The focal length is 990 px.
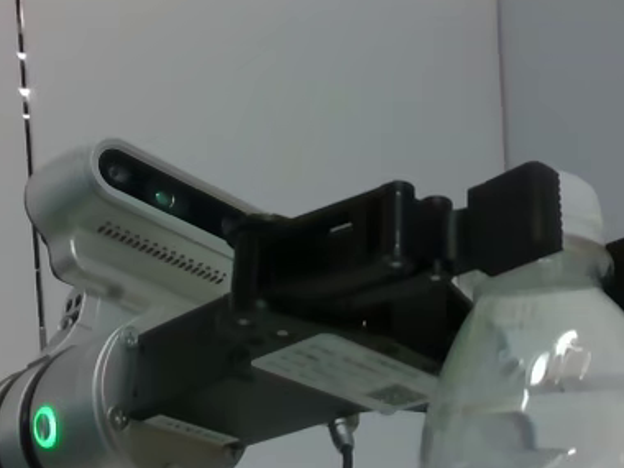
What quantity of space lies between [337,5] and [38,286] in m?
0.33

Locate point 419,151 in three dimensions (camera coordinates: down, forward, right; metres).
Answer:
(-0.071, 0.856, 0.093)

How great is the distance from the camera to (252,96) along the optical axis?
0.81 metres

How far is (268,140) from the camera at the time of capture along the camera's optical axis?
0.81m

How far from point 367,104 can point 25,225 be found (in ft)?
0.97

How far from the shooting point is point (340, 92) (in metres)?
0.84

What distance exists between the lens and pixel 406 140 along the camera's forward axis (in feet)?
2.80

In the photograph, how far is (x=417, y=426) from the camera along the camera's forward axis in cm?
83.9

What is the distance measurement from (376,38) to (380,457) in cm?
35.4

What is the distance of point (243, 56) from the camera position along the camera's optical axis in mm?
811

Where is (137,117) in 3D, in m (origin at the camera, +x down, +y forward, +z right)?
(-0.091, 0.782, -0.136)

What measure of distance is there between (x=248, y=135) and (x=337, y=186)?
0.280 ft

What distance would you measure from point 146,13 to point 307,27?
132 mm

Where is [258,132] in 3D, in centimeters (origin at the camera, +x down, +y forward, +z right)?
(-8.3, 81.2, -4.3)

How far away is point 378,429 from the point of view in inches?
32.60

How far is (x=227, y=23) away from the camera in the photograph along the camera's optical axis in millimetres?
808

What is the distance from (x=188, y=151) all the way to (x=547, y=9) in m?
0.31

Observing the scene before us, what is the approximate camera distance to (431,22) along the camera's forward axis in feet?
2.84
